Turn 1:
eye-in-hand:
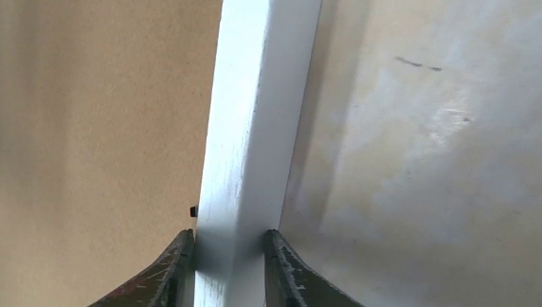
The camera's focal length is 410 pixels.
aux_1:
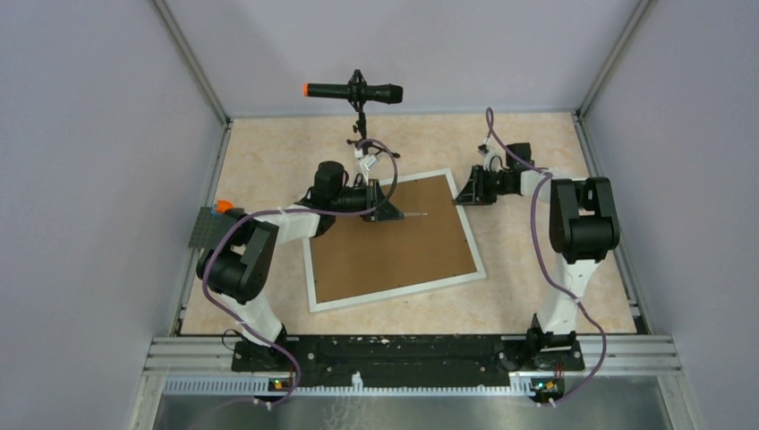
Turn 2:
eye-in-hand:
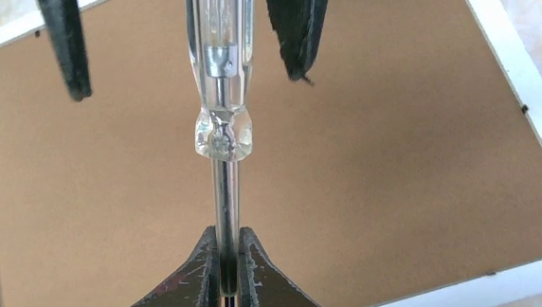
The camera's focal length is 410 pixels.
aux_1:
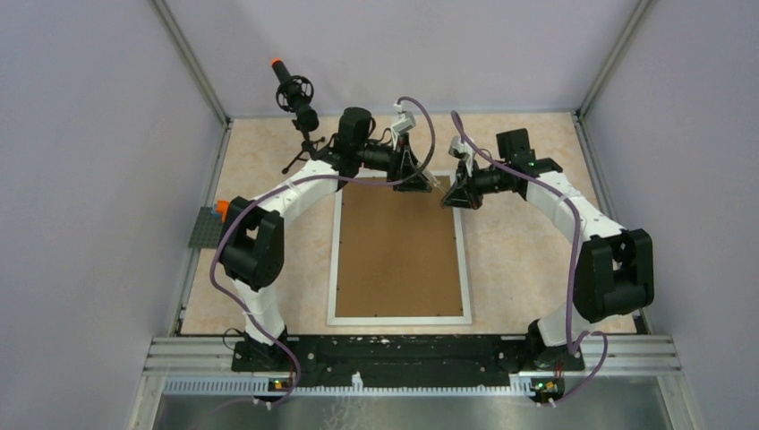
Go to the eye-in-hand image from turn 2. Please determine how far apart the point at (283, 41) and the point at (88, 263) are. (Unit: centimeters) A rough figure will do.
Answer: 26 centimeters
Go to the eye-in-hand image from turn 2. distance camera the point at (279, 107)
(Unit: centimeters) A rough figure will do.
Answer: 32 centimeters
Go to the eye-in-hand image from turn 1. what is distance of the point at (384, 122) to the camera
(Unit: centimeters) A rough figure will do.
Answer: 12 centimeters
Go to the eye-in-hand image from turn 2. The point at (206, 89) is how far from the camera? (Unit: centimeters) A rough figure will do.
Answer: 9 centimeters
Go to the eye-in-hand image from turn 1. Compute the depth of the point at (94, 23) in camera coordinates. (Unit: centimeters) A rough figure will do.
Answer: 20 centimeters
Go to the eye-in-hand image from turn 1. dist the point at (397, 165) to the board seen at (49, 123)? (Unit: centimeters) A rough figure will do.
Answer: 21 centimeters
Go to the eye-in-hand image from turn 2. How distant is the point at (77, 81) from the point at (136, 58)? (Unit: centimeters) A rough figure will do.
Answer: 28 centimeters
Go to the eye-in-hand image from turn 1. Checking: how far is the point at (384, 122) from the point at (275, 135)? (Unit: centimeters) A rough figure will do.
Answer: 3 centimeters
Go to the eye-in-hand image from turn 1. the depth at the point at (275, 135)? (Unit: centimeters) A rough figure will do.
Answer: 13 centimeters
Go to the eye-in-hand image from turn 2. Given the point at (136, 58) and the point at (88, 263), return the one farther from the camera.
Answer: the point at (136, 58)
